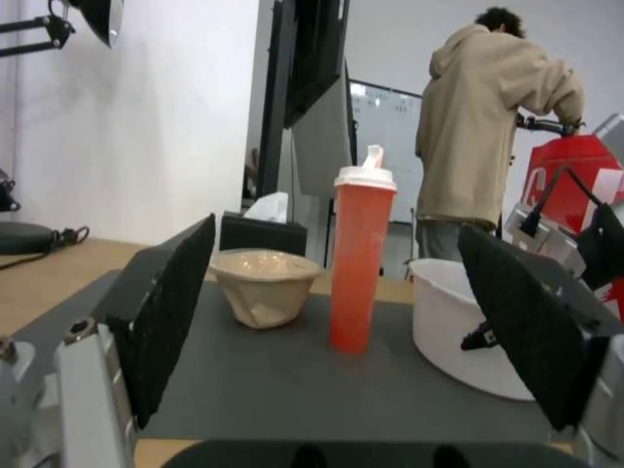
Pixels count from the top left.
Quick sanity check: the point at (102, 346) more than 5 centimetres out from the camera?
Yes

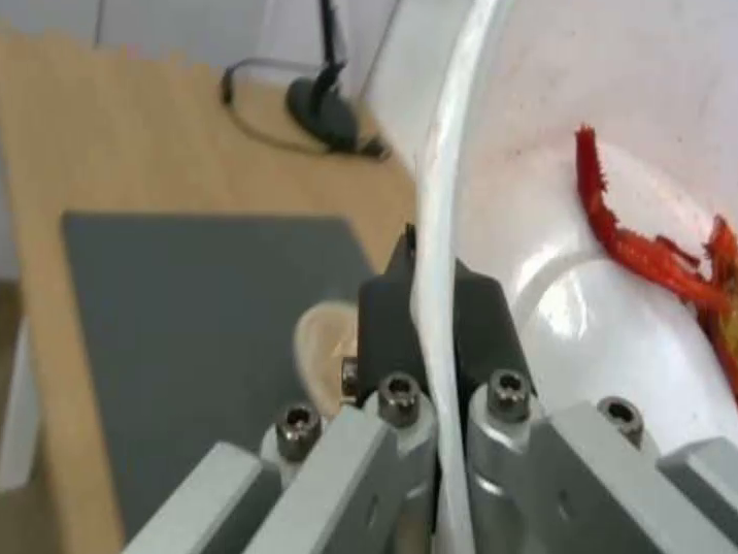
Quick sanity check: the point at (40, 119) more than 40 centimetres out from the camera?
Yes

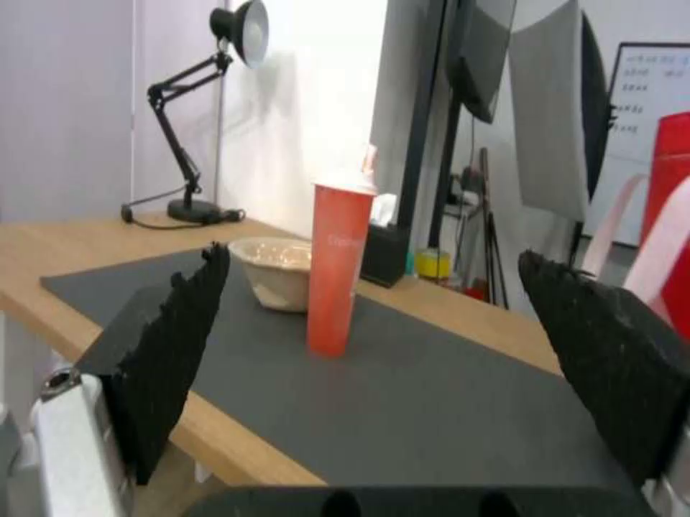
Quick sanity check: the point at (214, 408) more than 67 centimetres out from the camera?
No

